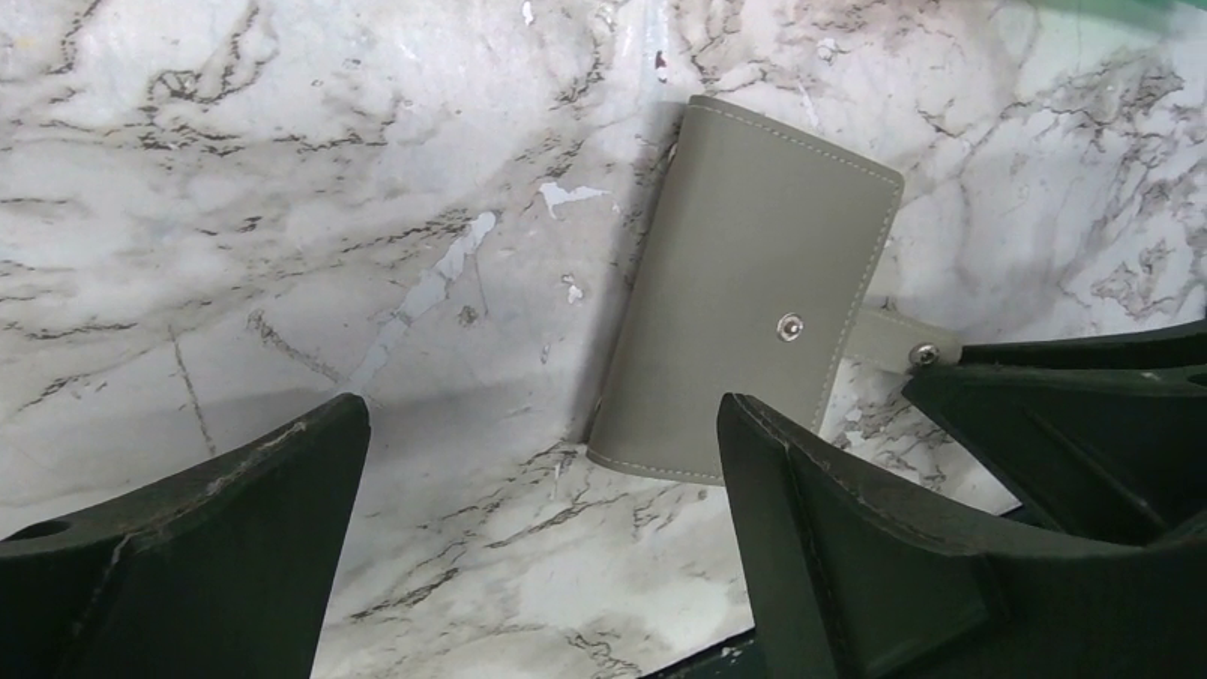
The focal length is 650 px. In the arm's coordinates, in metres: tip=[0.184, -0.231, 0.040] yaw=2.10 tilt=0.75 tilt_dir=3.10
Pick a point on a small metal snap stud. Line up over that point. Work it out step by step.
Small metal snap stud: pixel (788, 325)
Going straight down, the gripper lands at: (496, 369)
Offset right in the image ≈ 0.082 m
Offset up in the image ≈ 0.008 m
Image right, in the arm's axes = (cos(yaw), sin(yaw)) = (cos(2.10), sin(2.10)) = (-0.505, 0.863)
Image up, in the arm's axes = (-sin(yaw), cos(yaw)) = (-0.863, -0.505)
Move = offset right × image right + offset up × image up = 0.082 × (-0.505, 0.863) + 0.008 × (-0.863, -0.505) = (-0.048, 0.067) m
Target = tip + move = (0.184, -0.231) + (-0.048, 0.067) = (0.136, -0.164) m
Length of the move = √((-0.048)² + 0.067²) = 0.082 m
Lined up before the move (within 0.02 m)? 0.082 ≥ 0.02, so no
